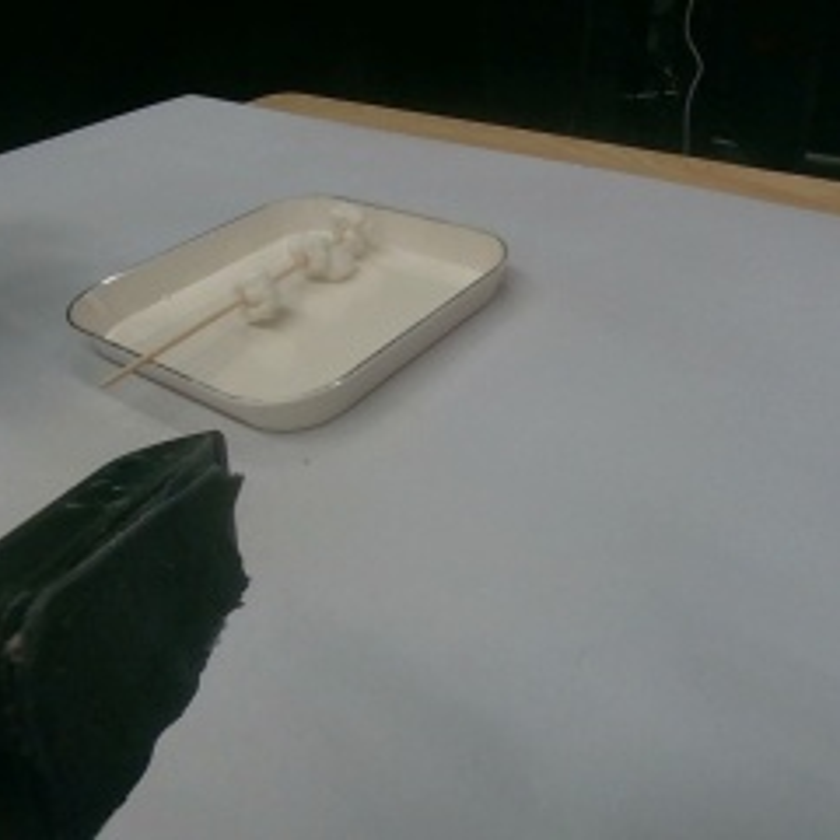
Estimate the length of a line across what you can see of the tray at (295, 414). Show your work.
Physical span ≈ 15.7 cm
Edge pixels: (151, 381), (473, 228)
Span in the image = √((473 - 151)² + (381 - 228)²) = 357 px
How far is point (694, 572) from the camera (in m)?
0.22
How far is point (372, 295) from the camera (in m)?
0.35
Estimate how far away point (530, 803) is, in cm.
16.9
